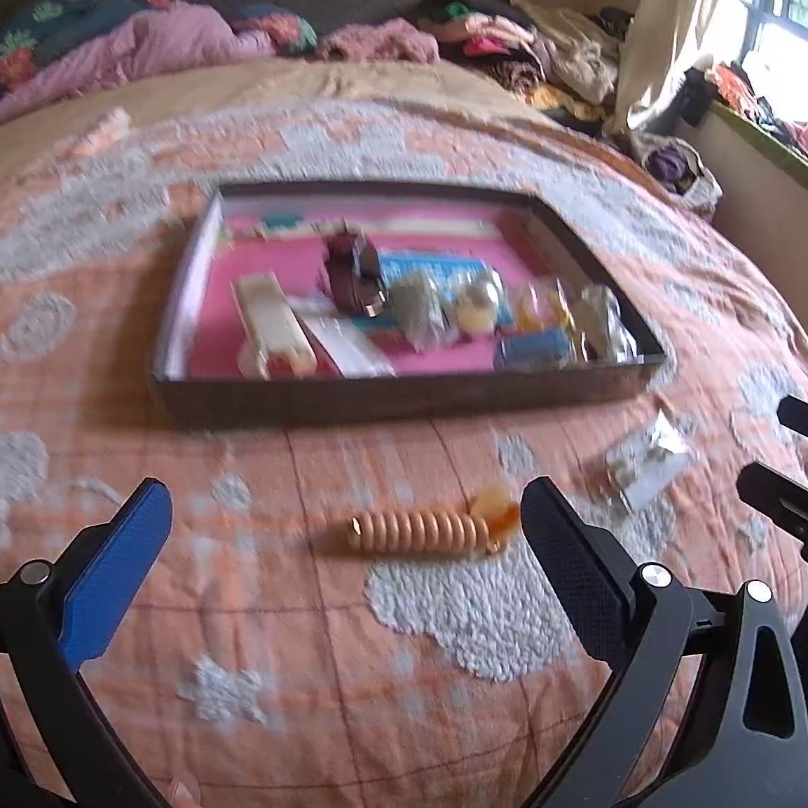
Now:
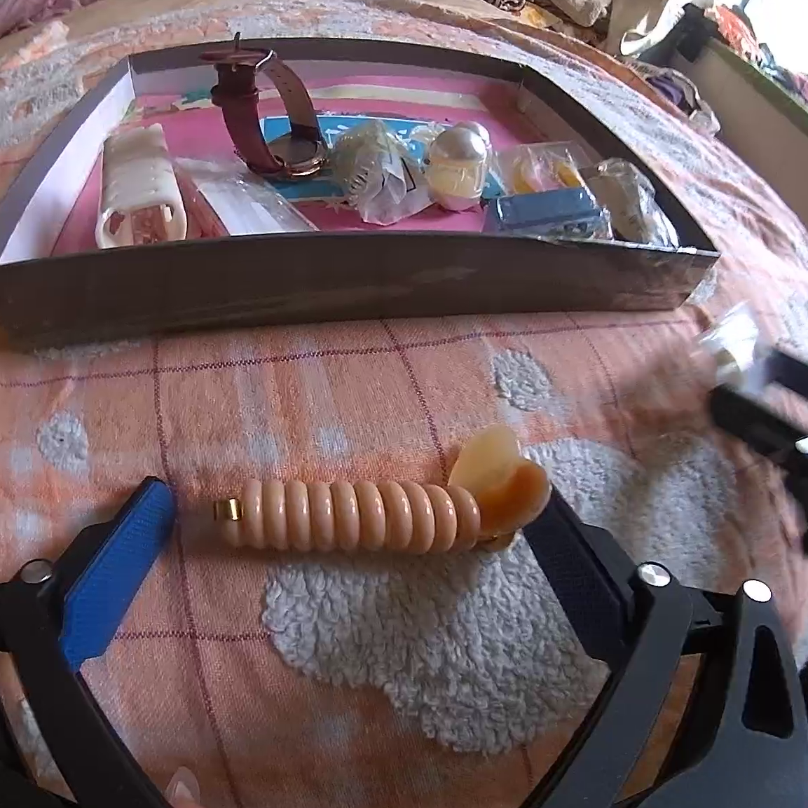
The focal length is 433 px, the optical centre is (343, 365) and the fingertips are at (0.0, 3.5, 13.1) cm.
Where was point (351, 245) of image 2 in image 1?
[413, 381]
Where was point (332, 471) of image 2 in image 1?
[404, 508]
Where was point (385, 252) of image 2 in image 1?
[432, 383]
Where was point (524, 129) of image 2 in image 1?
[530, 252]
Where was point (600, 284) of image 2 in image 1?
[572, 391]
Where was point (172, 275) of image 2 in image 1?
[298, 393]
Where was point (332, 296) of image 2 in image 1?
[400, 407]
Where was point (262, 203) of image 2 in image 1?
[352, 340]
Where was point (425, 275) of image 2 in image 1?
[456, 394]
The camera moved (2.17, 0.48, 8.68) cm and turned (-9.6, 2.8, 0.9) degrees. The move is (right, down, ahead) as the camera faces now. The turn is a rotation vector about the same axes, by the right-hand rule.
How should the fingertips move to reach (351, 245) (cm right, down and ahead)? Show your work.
Match in image 1: (413, 381)
Lens distortion: small
Corrected for the turn = (413, 381) rotated by (9.6, -2.8, -0.9) degrees = (392, 307)
Shift in y = 307 − 245 = 62 px
Pixels from centre = 307 − 365 = -58 px
Depth = (focal length × move down − pixels from centre × move ahead) ÷ shift = (433 × 0.48 − (-58) × 8.68) ÷ 62 = (207.84 − (-503.44)) ÷ 62 = 711.28 ÷ 62 = 11.5 cm
Right of the camera = (x − centre x) × depth ÷ focal length = (351 − 343) × 11.5 ÷ 433 = 0.2 cm
Down from the camera = (y − centre y) × depth ÷ focal length = (245 − 365) × 11.5 ÷ 433 = -3.2 cm
Offset = (right, down, depth) − fingertips = (0.2, -3.2, 11.5) − (0.0, 3.5, 13.1) = (0.2, -6.7, -1.6) cm
Between the fingers? no
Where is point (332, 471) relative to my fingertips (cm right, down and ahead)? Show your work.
Match in image 1: (404, 508)
Lens distortion: too large to triangulate
Estimated depth ≈ 11.3 cm
Right of the camera = (x − centre x) × depth ÷ focal length = (332 − 343) × 11.3 ÷ 433 = -0.3 cm
Down from the camera = (y − centre y) × depth ÷ focal length = (471 − 365) × 11.3 ÷ 433 = 2.8 cm
Offset = (right, down, depth) − fingertips = (-0.3, 2.8, 11.3) − (0.0, 3.5, 13.1) = (-0.3, -0.7, -1.8) cm
Between the fingers? maybe
